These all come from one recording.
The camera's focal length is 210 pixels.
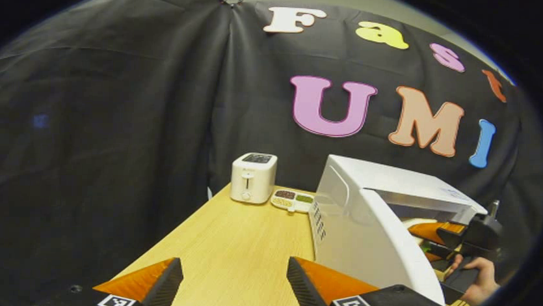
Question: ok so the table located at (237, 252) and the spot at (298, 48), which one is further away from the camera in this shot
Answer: spot at (298, 48)

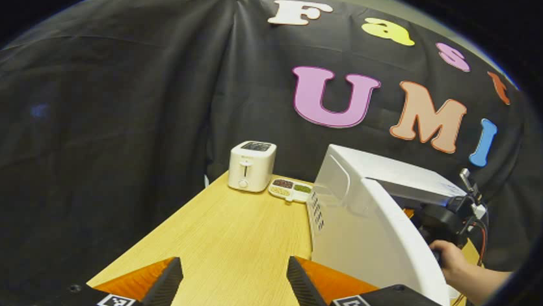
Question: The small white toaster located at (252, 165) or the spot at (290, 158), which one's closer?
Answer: small white toaster located at (252, 165)

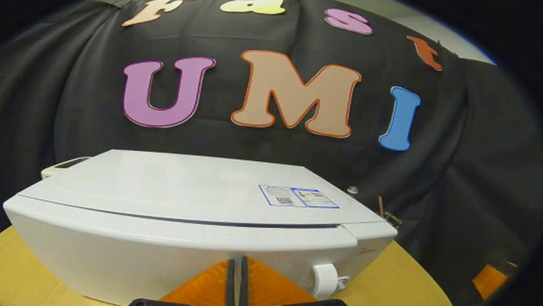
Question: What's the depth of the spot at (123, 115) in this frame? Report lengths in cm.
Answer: 53.3

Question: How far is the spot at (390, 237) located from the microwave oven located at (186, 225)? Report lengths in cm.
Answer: 20.6

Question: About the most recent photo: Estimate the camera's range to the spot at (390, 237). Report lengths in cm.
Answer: 18.4

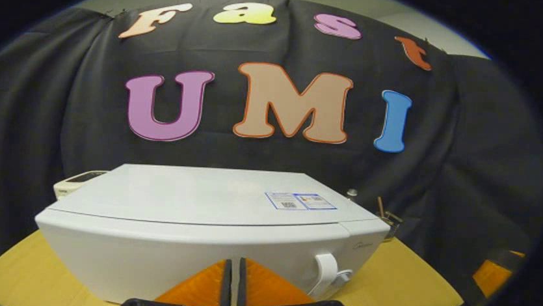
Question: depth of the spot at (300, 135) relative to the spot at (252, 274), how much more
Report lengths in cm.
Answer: 52.5

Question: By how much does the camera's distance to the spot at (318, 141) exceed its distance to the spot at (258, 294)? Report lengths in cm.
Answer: 55.5

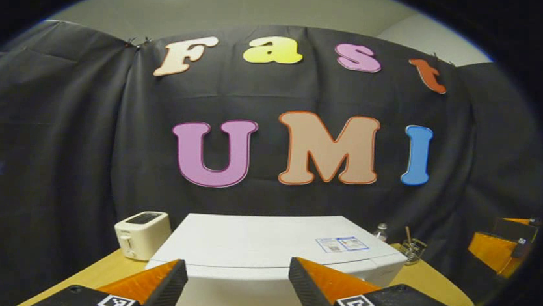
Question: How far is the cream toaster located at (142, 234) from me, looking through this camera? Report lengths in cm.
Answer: 47.7

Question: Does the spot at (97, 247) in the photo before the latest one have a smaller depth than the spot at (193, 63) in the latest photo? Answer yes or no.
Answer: yes

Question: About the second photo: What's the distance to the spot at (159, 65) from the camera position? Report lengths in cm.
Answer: 49.1

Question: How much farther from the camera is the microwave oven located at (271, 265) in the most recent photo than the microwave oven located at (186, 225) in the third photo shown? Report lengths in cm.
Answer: 10.7

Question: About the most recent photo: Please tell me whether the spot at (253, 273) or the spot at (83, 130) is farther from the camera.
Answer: spot at (83, 130)

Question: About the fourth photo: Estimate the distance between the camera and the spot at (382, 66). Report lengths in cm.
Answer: 58.0

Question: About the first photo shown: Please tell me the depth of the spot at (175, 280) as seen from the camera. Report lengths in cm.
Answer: 10.0

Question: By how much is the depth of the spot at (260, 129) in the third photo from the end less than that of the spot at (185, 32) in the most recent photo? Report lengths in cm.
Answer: 17.8

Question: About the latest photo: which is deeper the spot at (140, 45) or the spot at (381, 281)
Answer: spot at (140, 45)

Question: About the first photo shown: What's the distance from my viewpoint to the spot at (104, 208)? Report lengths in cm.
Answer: 39.8

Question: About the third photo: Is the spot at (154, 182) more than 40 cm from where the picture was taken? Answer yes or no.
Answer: no

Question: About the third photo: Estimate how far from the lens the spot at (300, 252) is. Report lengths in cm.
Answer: 14.2

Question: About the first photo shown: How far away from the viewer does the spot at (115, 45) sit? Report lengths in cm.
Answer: 34.2

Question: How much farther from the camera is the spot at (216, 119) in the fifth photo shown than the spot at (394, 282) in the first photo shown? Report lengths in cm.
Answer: 58.0

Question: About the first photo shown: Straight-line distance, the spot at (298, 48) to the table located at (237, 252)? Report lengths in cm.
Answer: 79.7

